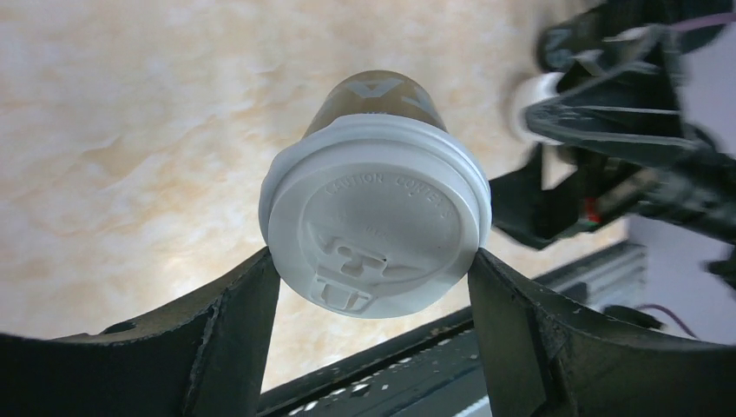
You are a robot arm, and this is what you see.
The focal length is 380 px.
**Ignore everything else; how wide is the white lid @ x=374, y=208?
[A] 4.9 centimeters
[B] 8.0 centimeters**
[B] 8.0 centimeters

**What's the camera's distance to the white lid @ x=374, y=208?
[A] 12.3 centimeters
[B] 21.3 centimeters**
[A] 12.3 centimeters

